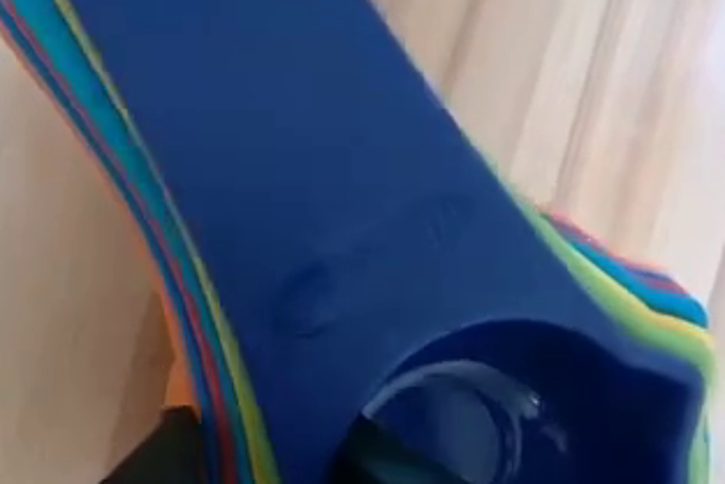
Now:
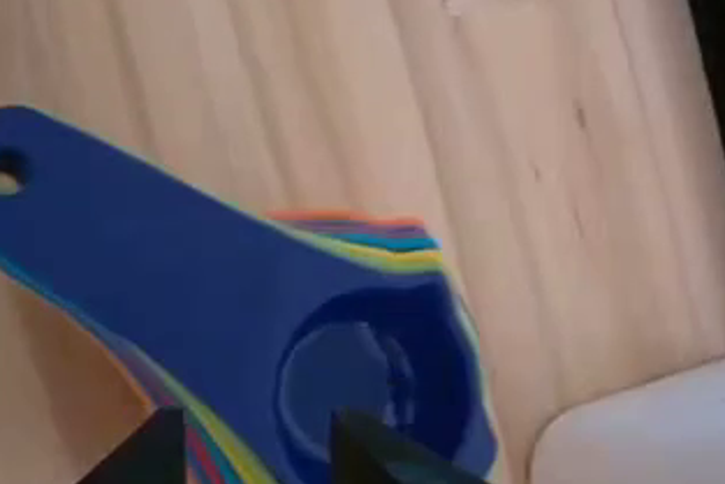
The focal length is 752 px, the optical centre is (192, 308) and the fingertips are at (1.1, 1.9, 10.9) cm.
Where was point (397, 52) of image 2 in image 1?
[719, 243]
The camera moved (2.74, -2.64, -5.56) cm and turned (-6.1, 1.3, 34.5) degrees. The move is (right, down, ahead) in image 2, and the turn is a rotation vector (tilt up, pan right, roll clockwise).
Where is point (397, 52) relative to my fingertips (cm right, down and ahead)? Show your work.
Same point in image 1: (719, 243)
Lens distortion: small
Corrected for the turn = (719, 243) rotated by (6.1, -1.3, -34.5) degrees = (558, -123)
Parallax in y = -123 - 52 = -175 px
Pixels from centre = -123 - 308 = -431 px
Depth = (focal length * move down - pixels from centre * move ahead) / parallax = (752 * (-2.64) - (-431) * (-5.56)) / (-175) = (-1985.28 - 2396.36) / (-175) = -4381.64 / (-175) = 25.0 cm
Right of the camera = (x - centre x) * depth / focal length = (397 - 192) * 25.0 / 752 = 6.8 cm
Down from the camera = (y - centre y) * depth / focal length = (52 - 308) * 25.0 / 752 = -8.5 cm
From the fingertips = (right, down, depth) - fingertips = (6.8, -8.5, 25.0) - (1.1, 1.9, 10.9) = (5.7, -10.4, 14.1) cm
Would closing now pinch that exact spot? no
